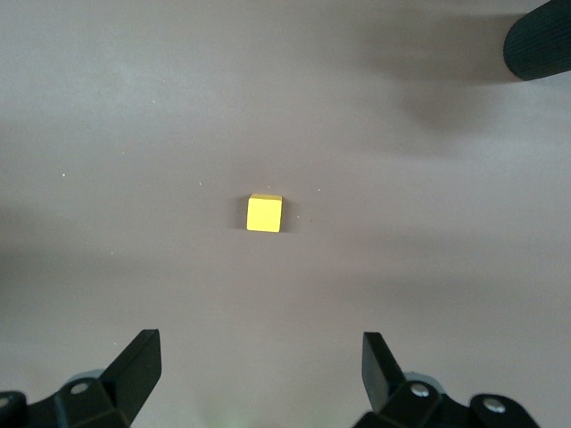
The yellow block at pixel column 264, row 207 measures 2 inches across.
